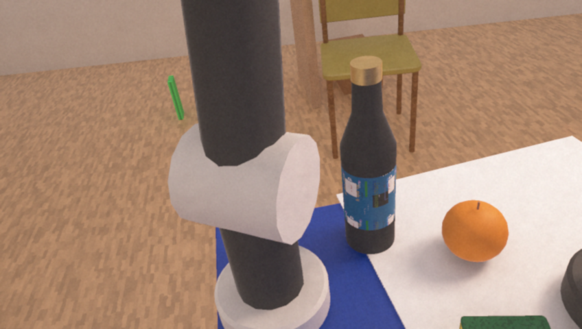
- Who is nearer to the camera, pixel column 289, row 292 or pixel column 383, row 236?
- Pixel column 289, row 292.
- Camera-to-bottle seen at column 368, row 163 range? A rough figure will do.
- Around 457 millimeters.
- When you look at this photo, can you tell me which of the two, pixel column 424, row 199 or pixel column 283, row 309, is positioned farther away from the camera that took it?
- Pixel column 424, row 199.
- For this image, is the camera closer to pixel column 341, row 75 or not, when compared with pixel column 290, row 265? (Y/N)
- N.
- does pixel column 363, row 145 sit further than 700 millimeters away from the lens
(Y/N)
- N.
